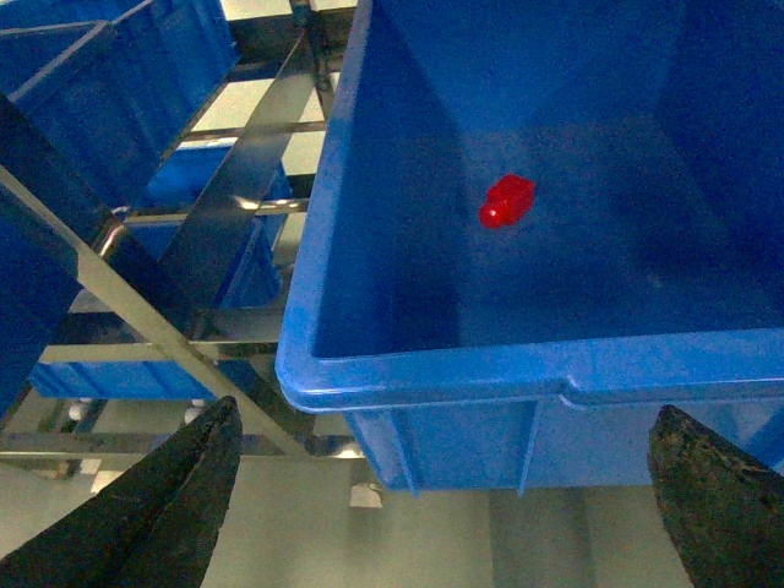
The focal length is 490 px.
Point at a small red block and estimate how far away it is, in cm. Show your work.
Pixel: (505, 200)
Opposite edges: (483, 225), (528, 180)
Apparent size = √((528 - 483)² + (225 - 180)²) = 64 px
Actual size ≈ 6.6 cm
Depth = focal length × actual size / apparent size = 490 × 6.6 / 64 = 50.5 cm
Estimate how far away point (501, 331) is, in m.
0.427
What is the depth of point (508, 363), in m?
0.195
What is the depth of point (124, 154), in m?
0.605
